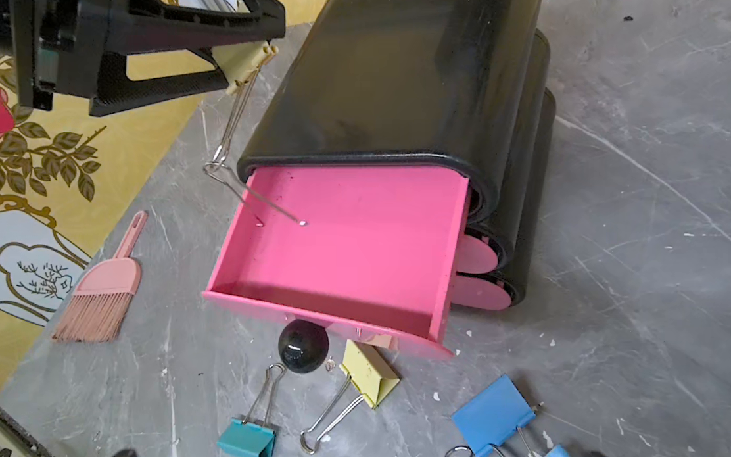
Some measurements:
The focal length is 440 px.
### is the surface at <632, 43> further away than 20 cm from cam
Yes

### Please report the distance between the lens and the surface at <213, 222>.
58.6 cm

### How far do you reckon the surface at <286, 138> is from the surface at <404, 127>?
8.5 cm

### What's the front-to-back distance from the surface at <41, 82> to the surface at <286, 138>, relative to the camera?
13.1 cm

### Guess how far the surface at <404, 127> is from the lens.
26.3 cm

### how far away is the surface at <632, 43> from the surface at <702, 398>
34.7 cm

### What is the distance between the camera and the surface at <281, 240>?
32.5 cm

